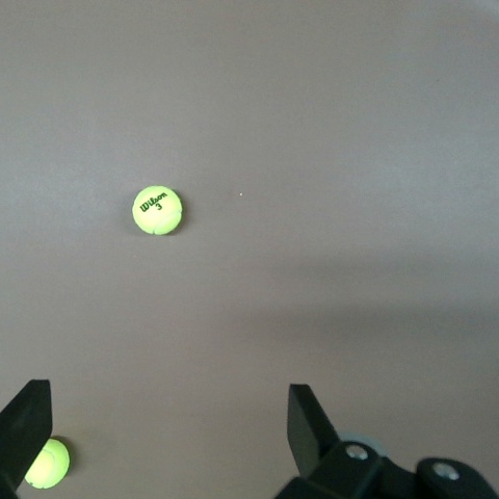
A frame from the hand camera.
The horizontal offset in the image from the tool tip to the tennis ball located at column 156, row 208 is 4.3 cm left.
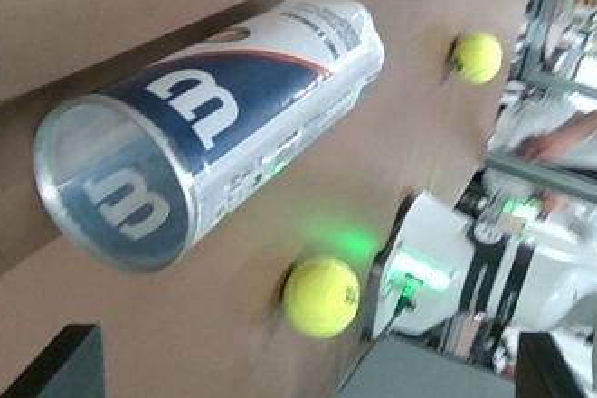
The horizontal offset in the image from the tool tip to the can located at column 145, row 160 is 6.9 cm left.
